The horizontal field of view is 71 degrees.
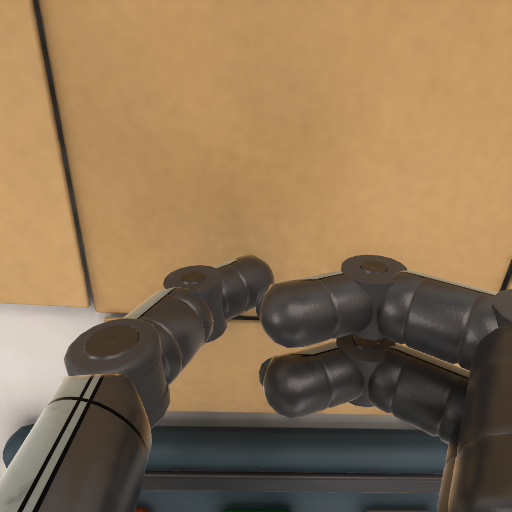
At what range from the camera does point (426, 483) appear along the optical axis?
17.8cm

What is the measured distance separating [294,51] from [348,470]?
0.19 m

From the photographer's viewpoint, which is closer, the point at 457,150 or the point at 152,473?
the point at 457,150

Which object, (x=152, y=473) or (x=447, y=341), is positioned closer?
(x=447, y=341)

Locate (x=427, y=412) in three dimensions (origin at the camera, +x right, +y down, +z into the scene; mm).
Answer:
(40, 37, 84)

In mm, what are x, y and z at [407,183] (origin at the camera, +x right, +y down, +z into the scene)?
(58, -28, 137)

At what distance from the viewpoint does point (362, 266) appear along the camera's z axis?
0.09m

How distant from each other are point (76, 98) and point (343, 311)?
0.371 ft

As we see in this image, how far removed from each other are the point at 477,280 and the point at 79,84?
17.3 cm

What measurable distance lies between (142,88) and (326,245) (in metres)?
0.09

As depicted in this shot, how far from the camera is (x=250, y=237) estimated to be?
145 millimetres

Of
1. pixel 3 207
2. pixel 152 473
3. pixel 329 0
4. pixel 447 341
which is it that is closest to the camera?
pixel 447 341

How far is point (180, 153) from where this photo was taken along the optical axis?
131mm

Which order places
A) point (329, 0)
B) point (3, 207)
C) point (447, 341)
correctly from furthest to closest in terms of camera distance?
point (3, 207), point (329, 0), point (447, 341)

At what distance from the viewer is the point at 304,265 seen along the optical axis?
15.1 cm

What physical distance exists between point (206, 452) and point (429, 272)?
0.447 ft

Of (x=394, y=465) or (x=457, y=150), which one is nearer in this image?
(x=457, y=150)

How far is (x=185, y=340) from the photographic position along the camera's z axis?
92mm

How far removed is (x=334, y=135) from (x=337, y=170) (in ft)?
0.04

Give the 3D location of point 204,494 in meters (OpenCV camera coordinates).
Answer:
(-0.027, 0.124, 0.186)

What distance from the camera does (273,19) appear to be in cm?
11.4

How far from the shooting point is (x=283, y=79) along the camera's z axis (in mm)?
121

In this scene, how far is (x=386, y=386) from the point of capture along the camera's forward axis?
0.09 meters
